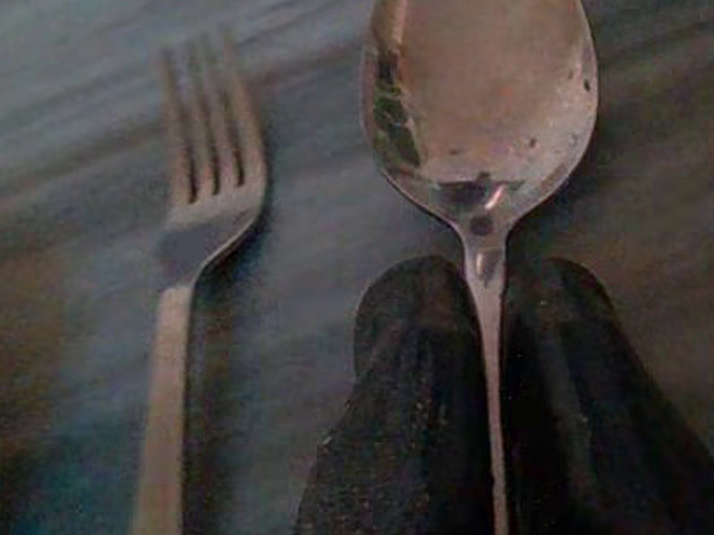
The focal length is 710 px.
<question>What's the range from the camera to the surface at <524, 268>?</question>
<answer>10.5 cm, roughly.</answer>
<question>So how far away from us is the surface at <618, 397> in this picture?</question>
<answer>Somewhere near 6.7 cm.</answer>
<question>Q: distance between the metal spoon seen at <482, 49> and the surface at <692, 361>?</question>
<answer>6.5 cm or so.</answer>
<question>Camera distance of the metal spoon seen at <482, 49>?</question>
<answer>The metal spoon seen at <482, 49> sits about 12.3 cm away.</answer>
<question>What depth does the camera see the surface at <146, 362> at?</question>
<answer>It's 12.6 cm away.</answer>
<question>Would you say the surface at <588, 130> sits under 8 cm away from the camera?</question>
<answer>No.</answer>
